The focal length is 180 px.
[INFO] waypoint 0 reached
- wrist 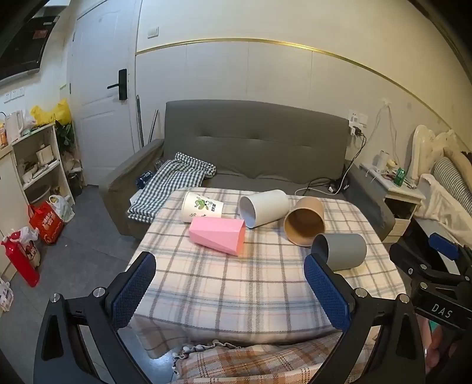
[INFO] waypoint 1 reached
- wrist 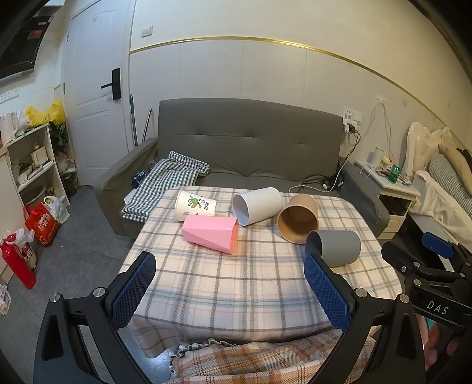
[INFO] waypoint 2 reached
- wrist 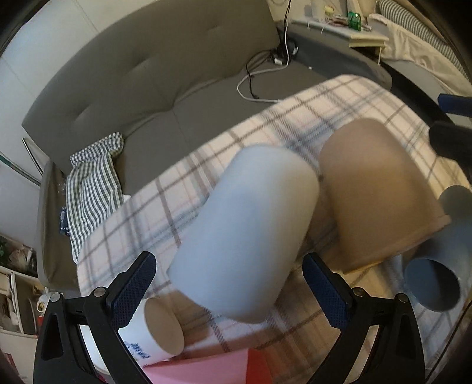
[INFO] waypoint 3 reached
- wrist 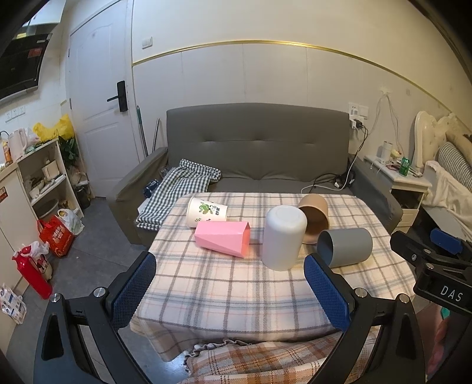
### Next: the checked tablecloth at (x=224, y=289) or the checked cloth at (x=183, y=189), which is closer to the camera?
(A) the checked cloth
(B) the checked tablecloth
(B)

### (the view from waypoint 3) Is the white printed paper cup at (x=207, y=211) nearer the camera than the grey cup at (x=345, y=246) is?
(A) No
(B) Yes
(A)

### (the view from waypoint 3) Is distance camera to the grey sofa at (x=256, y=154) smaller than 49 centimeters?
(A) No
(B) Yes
(A)

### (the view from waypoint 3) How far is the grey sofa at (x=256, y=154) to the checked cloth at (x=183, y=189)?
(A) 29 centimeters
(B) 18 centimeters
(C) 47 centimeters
(C)

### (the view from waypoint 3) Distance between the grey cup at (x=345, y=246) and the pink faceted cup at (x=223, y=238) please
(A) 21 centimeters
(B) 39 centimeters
(A)

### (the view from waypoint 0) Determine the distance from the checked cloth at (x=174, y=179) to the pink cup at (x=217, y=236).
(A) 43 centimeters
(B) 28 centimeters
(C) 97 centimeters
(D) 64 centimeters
(D)

